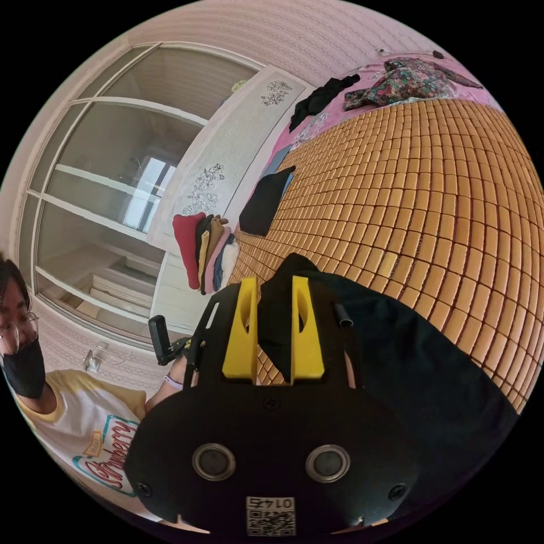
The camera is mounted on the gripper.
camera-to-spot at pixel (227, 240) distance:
72.5 cm.
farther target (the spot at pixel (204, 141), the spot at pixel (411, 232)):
The spot at pixel (204, 141).
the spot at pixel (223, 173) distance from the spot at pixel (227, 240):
54.1 cm.
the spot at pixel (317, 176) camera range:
41.1 cm.
